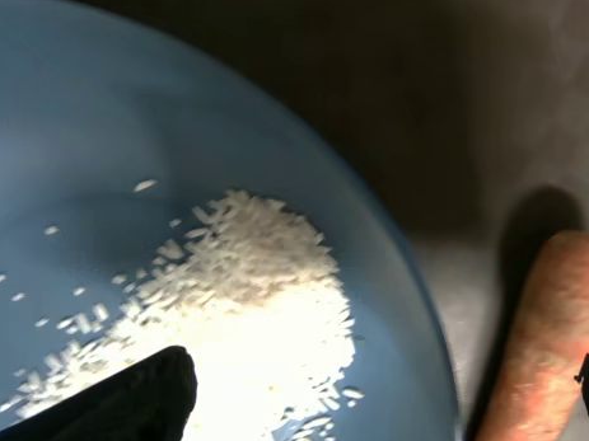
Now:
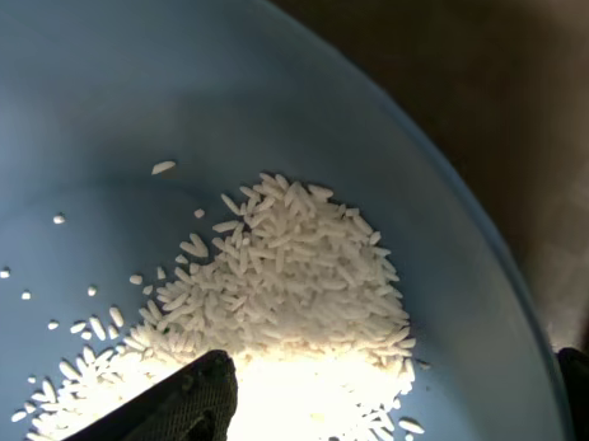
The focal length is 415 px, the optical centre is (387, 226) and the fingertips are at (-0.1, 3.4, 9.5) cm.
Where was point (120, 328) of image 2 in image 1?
[103, 321]
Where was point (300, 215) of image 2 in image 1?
[259, 222]
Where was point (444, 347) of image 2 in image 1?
[376, 324]
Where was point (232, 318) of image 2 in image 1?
[202, 308]
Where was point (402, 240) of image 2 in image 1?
[342, 243]
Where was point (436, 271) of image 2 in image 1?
[368, 265]
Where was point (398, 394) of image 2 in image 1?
[341, 367]
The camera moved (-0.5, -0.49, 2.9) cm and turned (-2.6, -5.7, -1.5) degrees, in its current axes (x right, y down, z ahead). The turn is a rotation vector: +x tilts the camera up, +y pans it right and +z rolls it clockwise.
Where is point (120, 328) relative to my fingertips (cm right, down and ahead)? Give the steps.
Same point in image 1: (103, 321)
Lens distortion: small
With the camera's turn undone = (103, 321) rotated by (2.6, 5.7, 1.5) degrees = (160, 290)
Disparity in x = 160 - 120 = 40 px
Pixels from centre = 160 - 387 = -227 px
Depth = (focal length · move right - pixels from centre · move ahead) / disparity = (415 · (-0.5) - (-227) · 2.9) / 40 = (-207.5 - (-658.3)) / 40 = 450.8 / 40 = 11.3 cm
Right of the camera = (x - centre x) · depth / focal length = (120 - 387) · 11.3 / 415 = -7.3 cm
Down from the camera = (y - centre y) · depth / focal length = (328 - 226) · 11.3 / 415 = 2.8 cm
Offset = (right, down, depth) - fingertips = (-7.3, 2.8, 11.3) - (-0.1, 3.4, 9.5) = (-7.2, -0.6, 1.8) cm
Would the fingertips close on that exact spot? no
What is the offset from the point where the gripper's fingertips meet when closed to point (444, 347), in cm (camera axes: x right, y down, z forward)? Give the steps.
Same point in image 1: (376, 324)
Lens distortion: small
With the camera's turn undone = (376, 324) rotated by (2.6, 5.7, 1.5) degrees = (415, 305)
Disparity in y = 305 - 347 = -42 px
Pixels from centre = 305 - 226 = 79 px
Depth = (focal length · move down - pixels from centre · move ahead) / disparity = (415 · (-0.49) - 79 · 2.9) / (-42) = (-203.35 - 229.1) / (-42) = -432.45 / (-42) = 10.3 cm
Right of the camera = (x - centre x) · depth / focal length = (444 - 387) · 10.3 / 415 = 1.4 cm
Down from the camera = (y - centre y) · depth / focal length = (347 - 226) · 10.3 / 415 = 3.0 cm
Offset = (right, down, depth) - fingertips = (1.4, 3.0, 10.3) - (-0.1, 3.4, 9.5) = (1.5, -0.4, 0.8) cm
Would the fingertips close on that exact spot? maybe
